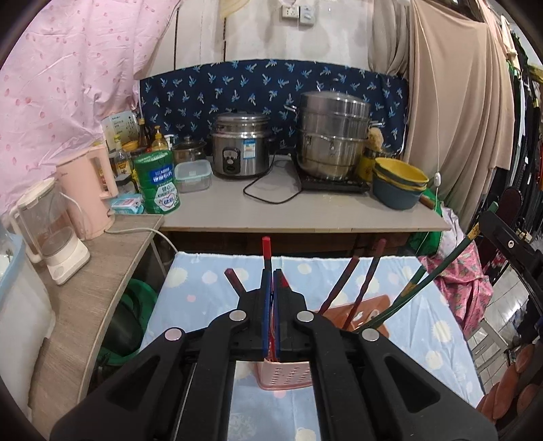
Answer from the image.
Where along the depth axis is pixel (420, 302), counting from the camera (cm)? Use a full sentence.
From the lens, pixel (420, 302) is about 38.0 cm away.
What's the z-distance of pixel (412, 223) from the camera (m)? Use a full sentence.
In camera coordinates, pixel (412, 223) has a depth of 0.630 m.
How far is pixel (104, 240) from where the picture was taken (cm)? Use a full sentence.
Along the camera's viewing axis, pixel (104, 240) is 44.0 cm out.
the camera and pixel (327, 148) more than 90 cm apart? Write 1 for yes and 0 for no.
0
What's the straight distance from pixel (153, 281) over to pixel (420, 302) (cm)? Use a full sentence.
The 3D distance between pixel (153, 281) and pixel (420, 302) comes to 82.8 cm.
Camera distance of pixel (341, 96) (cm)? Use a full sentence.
The estimated depth of pixel (341, 96) from the camera is 58.7 cm.
